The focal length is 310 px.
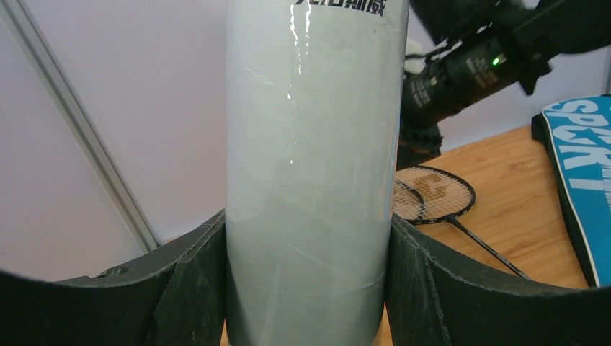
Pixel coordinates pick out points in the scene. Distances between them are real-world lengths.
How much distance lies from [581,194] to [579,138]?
202 mm

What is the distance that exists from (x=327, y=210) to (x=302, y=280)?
23 mm

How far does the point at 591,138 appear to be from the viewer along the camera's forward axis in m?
0.584

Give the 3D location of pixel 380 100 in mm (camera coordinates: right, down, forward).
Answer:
(20, -22, 90)

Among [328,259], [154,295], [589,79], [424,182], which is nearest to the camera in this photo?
[154,295]

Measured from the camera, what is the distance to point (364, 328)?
10.3 centimetres

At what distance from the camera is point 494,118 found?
2.498 feet

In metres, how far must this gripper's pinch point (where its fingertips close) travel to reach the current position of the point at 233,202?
0.056

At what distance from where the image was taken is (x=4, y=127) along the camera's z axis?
18.02 inches

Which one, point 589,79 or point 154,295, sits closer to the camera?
point 154,295

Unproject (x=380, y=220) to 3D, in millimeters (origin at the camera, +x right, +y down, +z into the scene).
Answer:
(22, 14, 100)

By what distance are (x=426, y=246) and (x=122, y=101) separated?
663 mm

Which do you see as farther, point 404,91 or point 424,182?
point 424,182

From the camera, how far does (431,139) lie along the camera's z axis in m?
0.349

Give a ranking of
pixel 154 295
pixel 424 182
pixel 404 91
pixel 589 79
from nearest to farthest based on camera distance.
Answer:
pixel 154 295
pixel 404 91
pixel 424 182
pixel 589 79

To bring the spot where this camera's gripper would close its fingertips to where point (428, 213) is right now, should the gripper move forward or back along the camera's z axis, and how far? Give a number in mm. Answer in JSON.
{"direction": "forward", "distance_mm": 387}

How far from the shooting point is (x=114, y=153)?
0.628m

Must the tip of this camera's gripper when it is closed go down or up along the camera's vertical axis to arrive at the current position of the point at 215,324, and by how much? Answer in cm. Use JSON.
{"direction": "down", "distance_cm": 3.5}

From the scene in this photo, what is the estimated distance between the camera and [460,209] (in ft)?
1.732

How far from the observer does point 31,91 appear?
49.8 cm

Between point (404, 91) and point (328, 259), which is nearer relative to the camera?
point (328, 259)

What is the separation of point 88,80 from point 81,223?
0.865ft

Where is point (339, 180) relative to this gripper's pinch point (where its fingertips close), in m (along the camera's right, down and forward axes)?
(0.009, -0.016, -0.061)

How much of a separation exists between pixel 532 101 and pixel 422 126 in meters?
0.625

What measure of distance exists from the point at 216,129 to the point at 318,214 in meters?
0.606

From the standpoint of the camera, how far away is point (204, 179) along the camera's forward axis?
684 millimetres

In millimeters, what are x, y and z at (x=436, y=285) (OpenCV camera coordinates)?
(32, 28, 79)
